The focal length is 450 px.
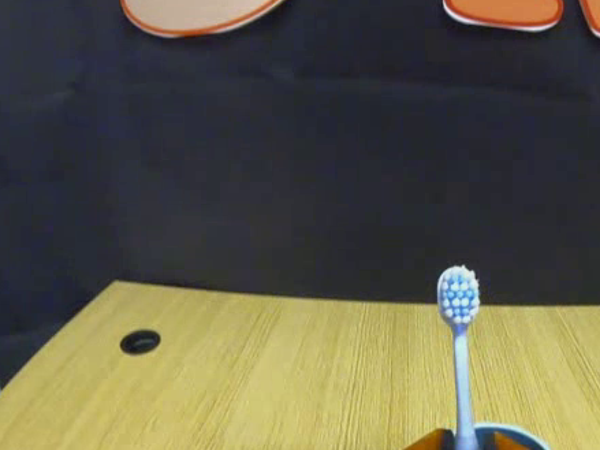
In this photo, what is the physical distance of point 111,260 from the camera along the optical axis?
66.3 centimetres

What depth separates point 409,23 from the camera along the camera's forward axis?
41.1 centimetres

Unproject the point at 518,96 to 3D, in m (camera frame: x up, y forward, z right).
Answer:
(0.162, 0.408, 0.223)

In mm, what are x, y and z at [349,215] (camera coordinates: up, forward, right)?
(13, 524, 59)

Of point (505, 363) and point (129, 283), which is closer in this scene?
point (505, 363)

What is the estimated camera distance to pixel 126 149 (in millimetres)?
570

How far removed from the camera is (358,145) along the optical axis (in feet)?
1.585

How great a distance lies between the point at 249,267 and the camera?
595mm

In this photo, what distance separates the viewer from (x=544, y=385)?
1.231 feet

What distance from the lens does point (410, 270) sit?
1.757 feet

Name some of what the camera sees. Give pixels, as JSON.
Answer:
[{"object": "toothbrush", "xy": [458, 348]}]

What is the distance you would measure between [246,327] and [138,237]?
8.98 inches

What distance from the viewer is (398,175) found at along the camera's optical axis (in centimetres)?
48.5

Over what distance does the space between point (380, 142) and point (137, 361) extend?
40.6 cm

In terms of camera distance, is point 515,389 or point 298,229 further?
point 298,229

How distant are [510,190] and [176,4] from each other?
0.485 m

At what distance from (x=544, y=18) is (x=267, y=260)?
0.471m
